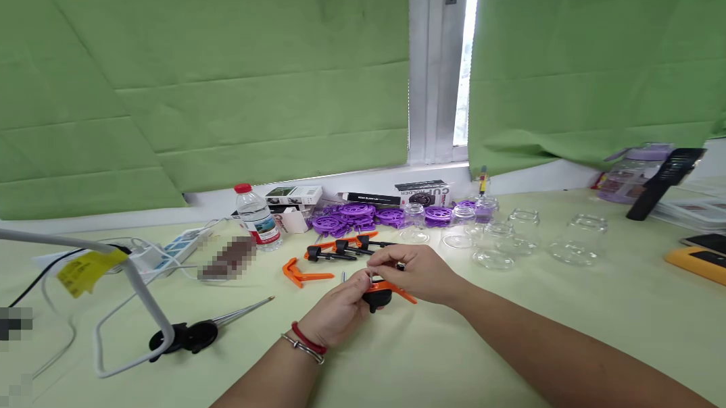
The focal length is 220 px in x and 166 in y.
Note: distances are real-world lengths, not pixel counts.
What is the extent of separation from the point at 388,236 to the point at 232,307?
0.37 metres

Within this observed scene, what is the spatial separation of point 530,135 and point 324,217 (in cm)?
67.6

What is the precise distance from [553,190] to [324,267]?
779mm

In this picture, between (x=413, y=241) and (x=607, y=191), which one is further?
(x=607, y=191)

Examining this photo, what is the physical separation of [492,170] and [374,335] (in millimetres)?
611

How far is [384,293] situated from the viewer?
31.5cm

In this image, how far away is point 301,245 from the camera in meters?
0.54

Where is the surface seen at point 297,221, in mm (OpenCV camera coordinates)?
(-177, 60, 577)

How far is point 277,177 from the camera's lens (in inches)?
25.80

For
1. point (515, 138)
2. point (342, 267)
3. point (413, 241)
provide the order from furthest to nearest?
point (515, 138) → point (413, 241) → point (342, 267)

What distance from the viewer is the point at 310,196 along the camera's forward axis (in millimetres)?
583

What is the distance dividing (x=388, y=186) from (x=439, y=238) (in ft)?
0.84

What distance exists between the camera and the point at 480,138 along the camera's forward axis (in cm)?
63.0

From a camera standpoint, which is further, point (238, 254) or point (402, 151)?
point (402, 151)

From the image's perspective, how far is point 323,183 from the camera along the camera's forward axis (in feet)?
2.17

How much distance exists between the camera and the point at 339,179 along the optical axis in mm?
666

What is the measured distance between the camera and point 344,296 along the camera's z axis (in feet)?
0.92

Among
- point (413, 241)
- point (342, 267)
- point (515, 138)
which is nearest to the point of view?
point (342, 267)

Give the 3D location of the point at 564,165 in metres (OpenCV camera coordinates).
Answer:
(0.609, -0.154, 0.665)

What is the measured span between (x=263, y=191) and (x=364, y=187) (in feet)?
0.99

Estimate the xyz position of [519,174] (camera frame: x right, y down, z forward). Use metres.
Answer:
(0.464, -0.116, 0.651)

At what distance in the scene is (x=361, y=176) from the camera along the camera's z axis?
0.68 m
